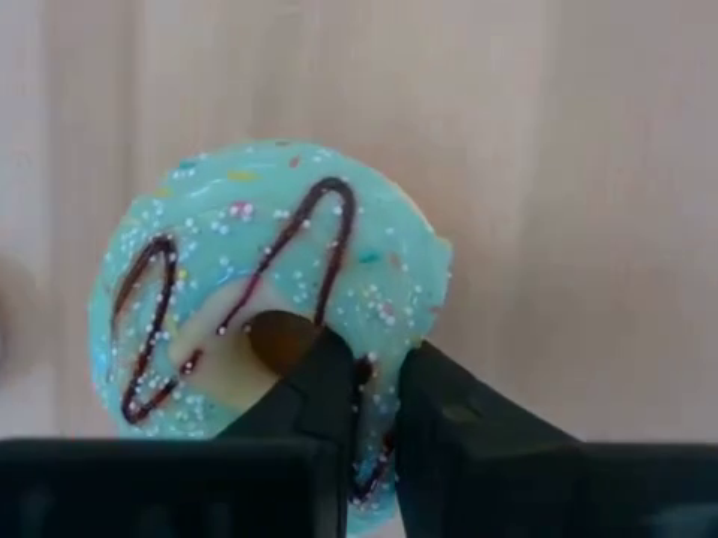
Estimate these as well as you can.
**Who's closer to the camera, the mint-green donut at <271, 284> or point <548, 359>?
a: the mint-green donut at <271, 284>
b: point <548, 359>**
a

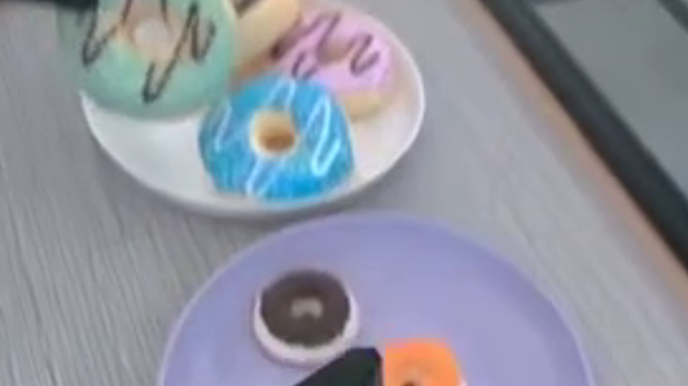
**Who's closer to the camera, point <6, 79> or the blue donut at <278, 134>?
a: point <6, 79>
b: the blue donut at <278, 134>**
b

